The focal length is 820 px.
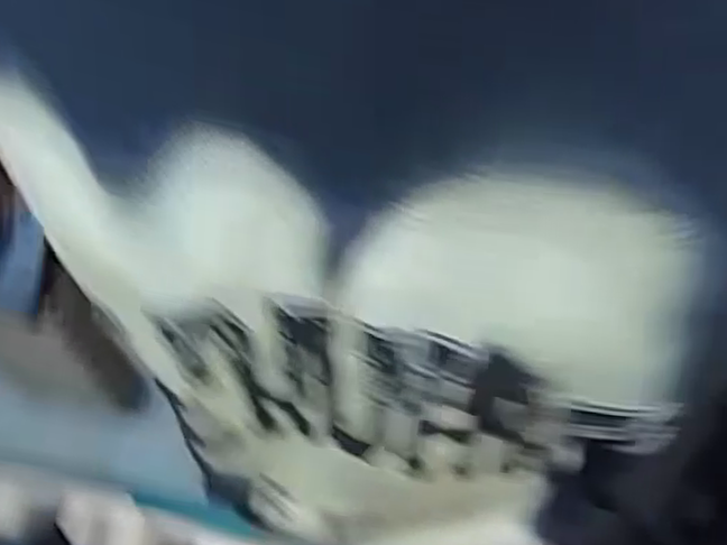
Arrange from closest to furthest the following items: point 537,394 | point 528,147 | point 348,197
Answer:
point 528,147 → point 348,197 → point 537,394

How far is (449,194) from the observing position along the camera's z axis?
22.3 centimetres

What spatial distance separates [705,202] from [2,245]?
43.3 cm

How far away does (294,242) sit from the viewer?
0.816 feet

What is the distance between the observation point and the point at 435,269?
0.239 m

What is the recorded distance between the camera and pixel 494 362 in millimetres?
255

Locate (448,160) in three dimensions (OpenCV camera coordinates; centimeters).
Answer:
(2.3, -2.8, 21.6)

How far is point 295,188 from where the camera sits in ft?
0.774

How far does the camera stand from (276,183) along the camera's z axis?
237mm

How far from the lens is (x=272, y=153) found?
23.1cm

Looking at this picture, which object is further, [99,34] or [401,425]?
[401,425]

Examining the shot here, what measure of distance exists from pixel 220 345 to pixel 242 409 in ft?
0.116

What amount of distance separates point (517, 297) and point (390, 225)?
0.042 m

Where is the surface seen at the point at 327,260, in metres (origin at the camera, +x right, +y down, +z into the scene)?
(-0.010, -0.002, 0.249)

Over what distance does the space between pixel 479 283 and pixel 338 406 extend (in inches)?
3.37

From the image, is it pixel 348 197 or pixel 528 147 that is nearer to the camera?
pixel 528 147

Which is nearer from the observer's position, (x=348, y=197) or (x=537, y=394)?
(x=348, y=197)

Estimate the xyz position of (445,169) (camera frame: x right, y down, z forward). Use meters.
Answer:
(0.022, -0.026, 0.218)

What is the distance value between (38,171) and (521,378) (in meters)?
0.167

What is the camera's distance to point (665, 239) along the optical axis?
21.4cm

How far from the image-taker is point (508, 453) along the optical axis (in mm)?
297

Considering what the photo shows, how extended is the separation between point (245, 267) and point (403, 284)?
0.051 m

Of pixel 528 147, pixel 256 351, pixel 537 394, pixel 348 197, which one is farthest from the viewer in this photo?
pixel 256 351
